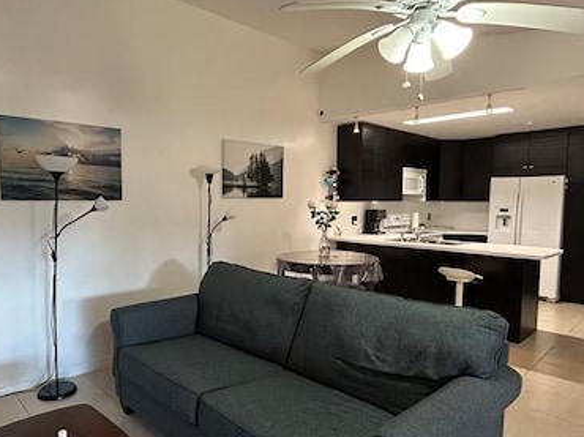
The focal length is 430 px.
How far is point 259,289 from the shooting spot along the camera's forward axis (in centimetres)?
260

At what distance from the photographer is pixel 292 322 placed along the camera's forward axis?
2.37m

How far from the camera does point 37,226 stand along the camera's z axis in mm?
2875

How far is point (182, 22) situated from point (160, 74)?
1.70 ft

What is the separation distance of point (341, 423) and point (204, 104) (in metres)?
3.05

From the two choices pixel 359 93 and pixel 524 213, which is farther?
pixel 524 213

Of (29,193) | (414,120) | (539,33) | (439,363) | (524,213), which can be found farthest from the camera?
(524,213)

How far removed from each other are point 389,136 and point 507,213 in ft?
6.71

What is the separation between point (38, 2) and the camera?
9.35 ft

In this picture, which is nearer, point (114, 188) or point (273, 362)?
point (273, 362)

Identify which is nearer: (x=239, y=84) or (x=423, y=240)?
(x=239, y=84)

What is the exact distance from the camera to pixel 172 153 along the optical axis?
3.68 meters

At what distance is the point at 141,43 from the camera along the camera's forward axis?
3420 mm

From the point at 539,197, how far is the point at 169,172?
4927 mm

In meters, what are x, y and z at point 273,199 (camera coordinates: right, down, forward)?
(-0.22, -0.20, 4.68)

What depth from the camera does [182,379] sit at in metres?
2.07

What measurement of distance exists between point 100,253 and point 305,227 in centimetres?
250

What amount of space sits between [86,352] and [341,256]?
7.91 feet

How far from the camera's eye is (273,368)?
2.30 meters

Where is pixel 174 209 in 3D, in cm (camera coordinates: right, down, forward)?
(-105, -8, 370)

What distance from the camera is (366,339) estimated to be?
2.02 metres

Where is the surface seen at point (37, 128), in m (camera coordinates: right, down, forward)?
(-1.77, -0.62, 2.85)

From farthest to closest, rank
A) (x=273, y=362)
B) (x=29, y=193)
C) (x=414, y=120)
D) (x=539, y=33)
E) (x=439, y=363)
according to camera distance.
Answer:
(x=414, y=120)
(x=539, y=33)
(x=29, y=193)
(x=273, y=362)
(x=439, y=363)
